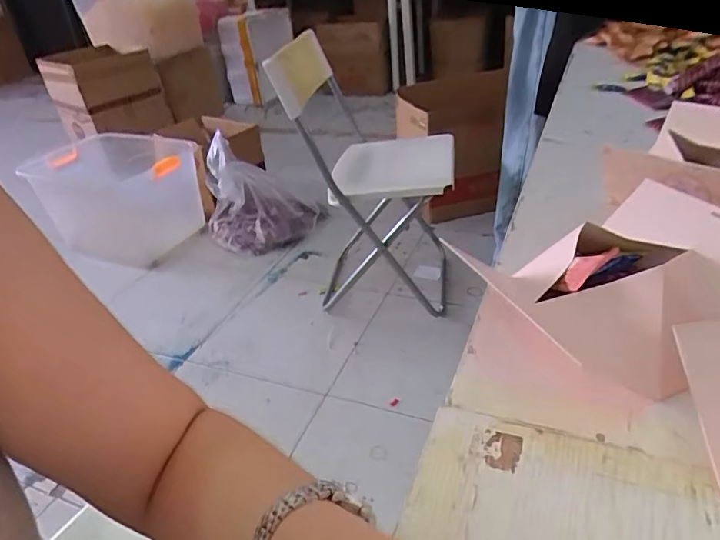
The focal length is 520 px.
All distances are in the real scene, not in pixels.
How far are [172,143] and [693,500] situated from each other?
6.836 ft

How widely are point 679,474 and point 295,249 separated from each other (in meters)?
1.682

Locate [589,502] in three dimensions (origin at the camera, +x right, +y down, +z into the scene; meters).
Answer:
(0.118, 0.120, 0.268)

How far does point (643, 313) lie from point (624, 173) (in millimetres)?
214

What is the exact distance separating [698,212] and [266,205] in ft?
5.323

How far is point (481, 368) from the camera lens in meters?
0.369

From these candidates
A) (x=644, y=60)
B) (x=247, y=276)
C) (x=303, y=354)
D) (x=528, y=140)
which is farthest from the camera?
(x=247, y=276)

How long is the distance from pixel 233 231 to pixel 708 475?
5.949ft

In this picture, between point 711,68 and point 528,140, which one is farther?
point 528,140

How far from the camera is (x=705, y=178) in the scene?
423 mm

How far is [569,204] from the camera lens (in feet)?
1.827

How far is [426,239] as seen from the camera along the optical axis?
1828 millimetres

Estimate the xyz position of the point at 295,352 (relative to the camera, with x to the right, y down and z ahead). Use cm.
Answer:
(-19.3, 24.9, 156.5)

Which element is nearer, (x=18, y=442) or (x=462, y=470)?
(x=18, y=442)

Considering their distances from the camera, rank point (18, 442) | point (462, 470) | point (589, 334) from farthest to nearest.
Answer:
point (589, 334), point (462, 470), point (18, 442)

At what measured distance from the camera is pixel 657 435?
302 millimetres

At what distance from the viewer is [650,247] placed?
39.1 cm

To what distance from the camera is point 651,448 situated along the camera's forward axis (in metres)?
0.298

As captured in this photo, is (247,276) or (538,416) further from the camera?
(247,276)

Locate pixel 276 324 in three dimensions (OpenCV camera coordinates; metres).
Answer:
(-0.270, 0.176, 1.686)

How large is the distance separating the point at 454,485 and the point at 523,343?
12.0 cm

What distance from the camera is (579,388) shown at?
325 millimetres

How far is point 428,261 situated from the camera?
184.3 cm
